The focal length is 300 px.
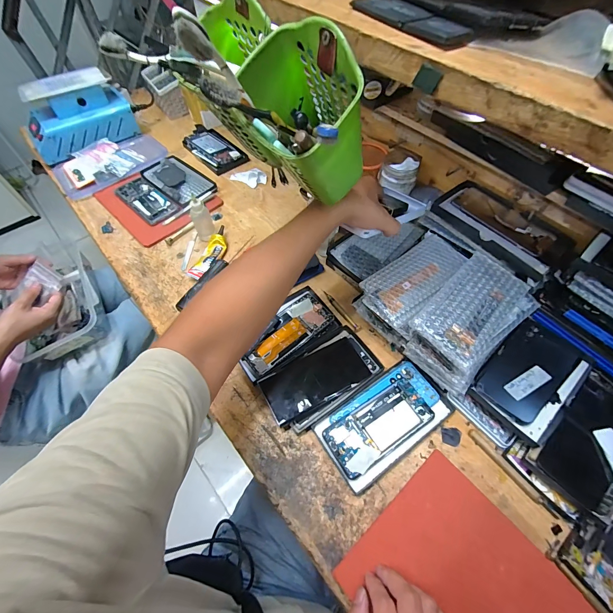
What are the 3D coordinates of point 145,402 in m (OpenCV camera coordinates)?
(-0.125, 0.075, 0.235)

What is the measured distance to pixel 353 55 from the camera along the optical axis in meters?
0.22

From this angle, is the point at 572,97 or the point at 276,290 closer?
the point at 572,97

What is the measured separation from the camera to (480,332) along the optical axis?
397 mm

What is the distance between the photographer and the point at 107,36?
26.8 centimetres

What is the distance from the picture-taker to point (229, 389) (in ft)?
1.54

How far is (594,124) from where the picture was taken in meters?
0.14

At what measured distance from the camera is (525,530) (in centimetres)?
37.5

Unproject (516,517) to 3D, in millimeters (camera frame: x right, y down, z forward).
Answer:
(264, 266, 382)

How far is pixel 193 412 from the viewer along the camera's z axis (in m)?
0.26

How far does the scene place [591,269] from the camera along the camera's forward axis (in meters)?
0.40

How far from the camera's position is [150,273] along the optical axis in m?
0.59

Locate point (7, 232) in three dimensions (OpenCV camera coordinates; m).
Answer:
(-1.438, -0.357, 1.460)

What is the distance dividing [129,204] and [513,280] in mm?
747

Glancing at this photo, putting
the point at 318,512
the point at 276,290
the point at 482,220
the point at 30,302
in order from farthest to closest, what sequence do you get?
1. the point at 30,302
2. the point at 482,220
3. the point at 318,512
4. the point at 276,290

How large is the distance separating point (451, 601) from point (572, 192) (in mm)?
507

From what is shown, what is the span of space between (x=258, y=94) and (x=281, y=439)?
0.41 meters

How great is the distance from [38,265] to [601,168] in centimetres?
76.7

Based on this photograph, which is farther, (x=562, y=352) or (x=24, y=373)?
(x=24, y=373)

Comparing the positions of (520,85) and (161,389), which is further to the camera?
(161,389)

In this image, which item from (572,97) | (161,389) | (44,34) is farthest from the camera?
(44,34)

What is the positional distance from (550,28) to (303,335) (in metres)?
0.42

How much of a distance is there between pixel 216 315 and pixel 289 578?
425 millimetres
